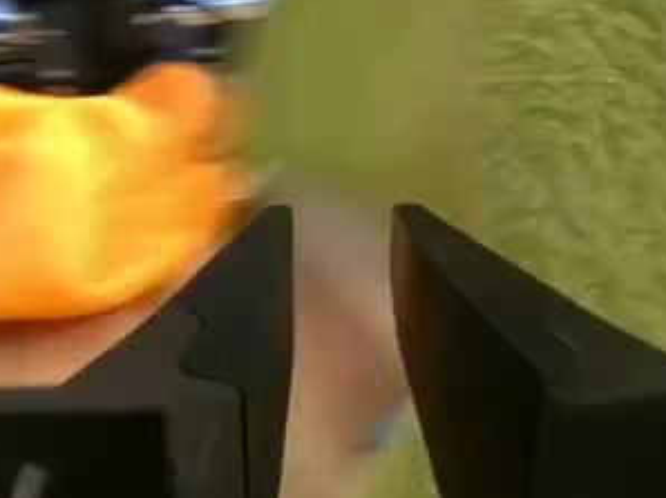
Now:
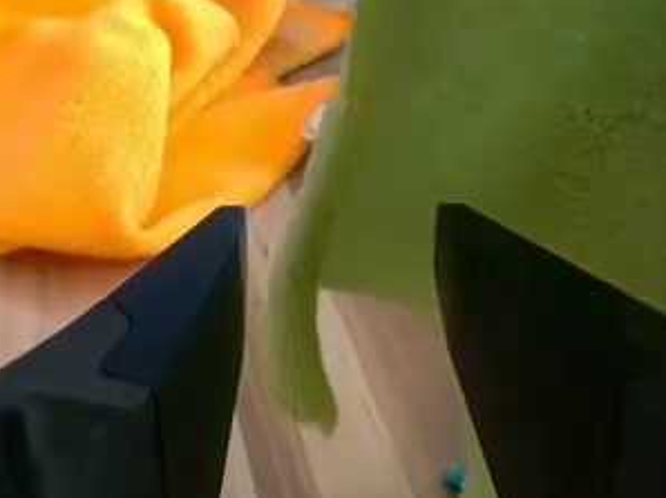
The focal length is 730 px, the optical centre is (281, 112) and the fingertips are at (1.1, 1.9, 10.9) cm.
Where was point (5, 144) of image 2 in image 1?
out of view
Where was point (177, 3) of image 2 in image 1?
[111, 110]
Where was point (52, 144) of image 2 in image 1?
[7, 233]
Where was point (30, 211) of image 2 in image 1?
out of view
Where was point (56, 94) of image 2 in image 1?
[8, 195]
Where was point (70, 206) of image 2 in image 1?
[29, 281]
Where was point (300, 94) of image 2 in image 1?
[220, 167]
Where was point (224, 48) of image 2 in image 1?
[157, 139]
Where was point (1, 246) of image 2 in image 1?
out of view
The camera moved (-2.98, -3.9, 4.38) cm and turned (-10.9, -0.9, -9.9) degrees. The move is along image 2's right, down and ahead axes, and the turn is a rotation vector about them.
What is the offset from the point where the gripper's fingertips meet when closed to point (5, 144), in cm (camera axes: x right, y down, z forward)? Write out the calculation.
Match in image 1: out of view, so can't triangulate
Depth by eye ≈ 27.4 cm
Right of the camera = (x - centre x) · depth / focal length = (5 - 281) · 27.4 / 730 = -10.4 cm
Down from the camera = (y - centre y) · depth / focal length = (144 - 112) · 27.4 / 730 = 1.2 cm
Offset = (right, down, depth) - fingertips = (-10.4, 1.2, 27.4) - (1.1, 1.9, 10.9) = (-11.5, -0.7, 16.5) cm
Would closing now pinch that exact spot? no
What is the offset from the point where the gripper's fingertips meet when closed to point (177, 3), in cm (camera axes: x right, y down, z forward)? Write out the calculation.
Match in image 1: (111, 110)
Lens distortion: small
With the camera's turn undone = (111, 110) rotated by (10.9, 0.9, 9.9) degrees = (134, -59)
Parallax in y = -59 - 3 = -62 px
Pixels from centre = -59 - 112 = -171 px
Depth = (focal length · move down - pixels from centre · move ahead) / parallax = (730 · (-3.9) - (-171) · 4.38) / (-62) = (-2847 - (-748.98)) / (-62) = -2098.02 / (-62) = 33.8 cm
Right of the camera = (x - centre x) · depth / focal length = (177 - 281) · 33.8 / 730 = -4.8 cm
Down from the camera = (y - centre y) · depth / focal length = (3 - 112) · 33.8 / 730 = -5.0 cm
Offset = (right, down, depth) - fingertips = (-4.8, -5.0, 33.8) - (1.1, 1.9, 10.9) = (-5.9, -6.9, 22.9) cm
Would closing now pinch that exact spot? no
